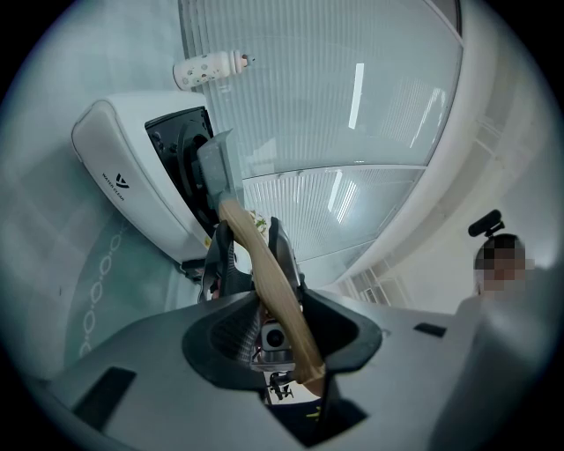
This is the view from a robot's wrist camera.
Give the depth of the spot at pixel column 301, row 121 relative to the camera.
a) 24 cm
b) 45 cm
b)

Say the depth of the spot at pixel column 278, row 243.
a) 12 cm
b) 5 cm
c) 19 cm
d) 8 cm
a)

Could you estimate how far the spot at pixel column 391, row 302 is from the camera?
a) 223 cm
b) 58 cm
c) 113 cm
a)

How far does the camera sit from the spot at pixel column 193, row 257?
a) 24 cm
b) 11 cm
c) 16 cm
c)

